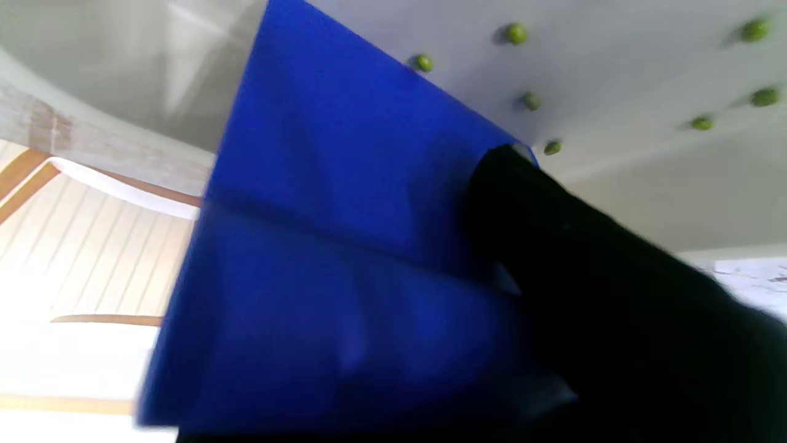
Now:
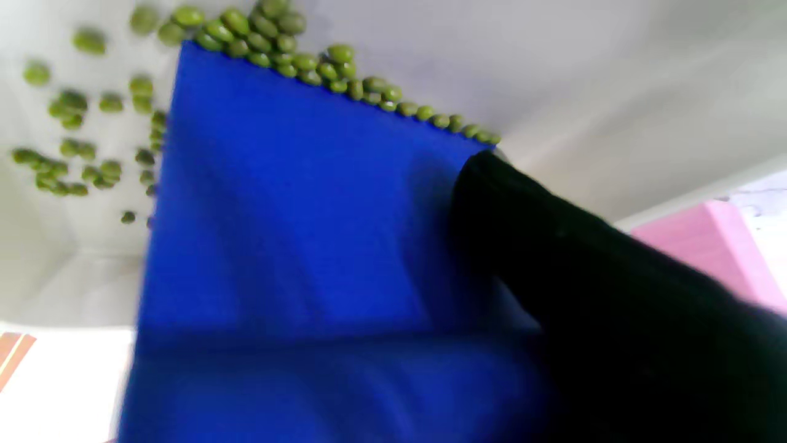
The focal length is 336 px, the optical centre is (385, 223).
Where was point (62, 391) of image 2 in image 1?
[77, 239]
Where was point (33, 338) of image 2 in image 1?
[58, 168]
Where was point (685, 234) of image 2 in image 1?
out of view
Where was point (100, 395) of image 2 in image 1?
[120, 259]
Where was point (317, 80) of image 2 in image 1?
moved
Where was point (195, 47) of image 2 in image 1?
out of view
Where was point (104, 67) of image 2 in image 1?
out of view
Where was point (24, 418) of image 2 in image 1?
[27, 256]
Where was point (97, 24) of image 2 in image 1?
out of view
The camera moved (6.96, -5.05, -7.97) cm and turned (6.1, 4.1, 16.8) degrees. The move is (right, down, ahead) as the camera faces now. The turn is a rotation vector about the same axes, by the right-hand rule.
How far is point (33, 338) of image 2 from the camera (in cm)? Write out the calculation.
In image 1: (58, 168)
Lens distortion: too large to triangulate
Depth by eye ≈ 32.5 cm
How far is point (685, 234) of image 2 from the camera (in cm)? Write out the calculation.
In image 1: out of view, so can't triangulate
Depth by eye ≈ 26.3 cm
